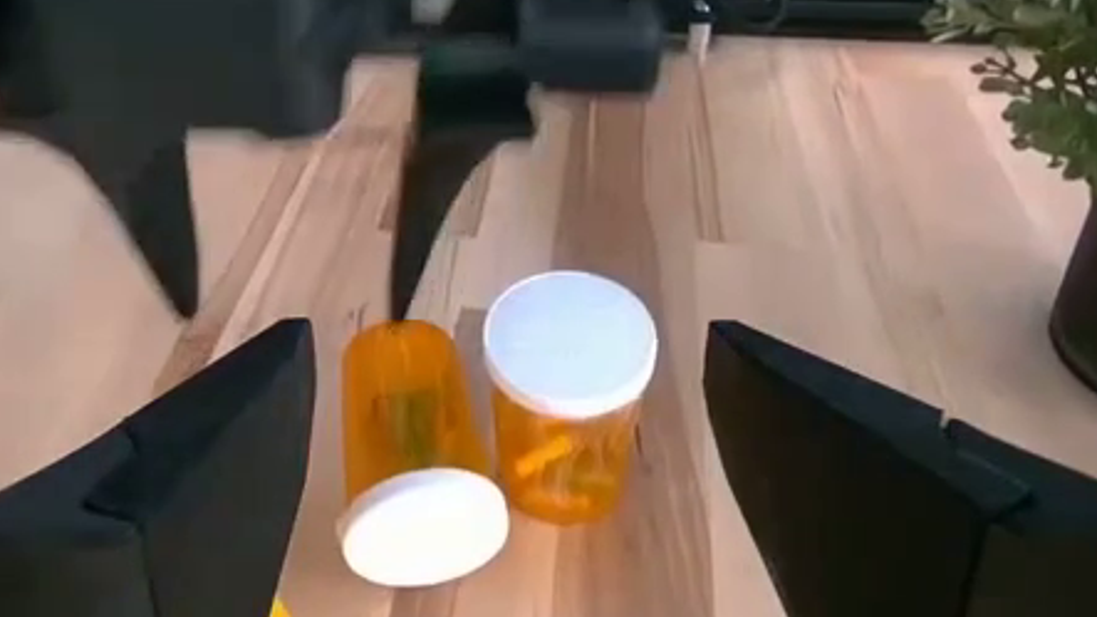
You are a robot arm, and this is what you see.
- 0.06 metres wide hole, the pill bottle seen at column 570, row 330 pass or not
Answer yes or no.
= Yes.
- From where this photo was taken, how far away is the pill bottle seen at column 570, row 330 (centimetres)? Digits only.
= 21.1
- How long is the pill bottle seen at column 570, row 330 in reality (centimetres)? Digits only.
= 7.3
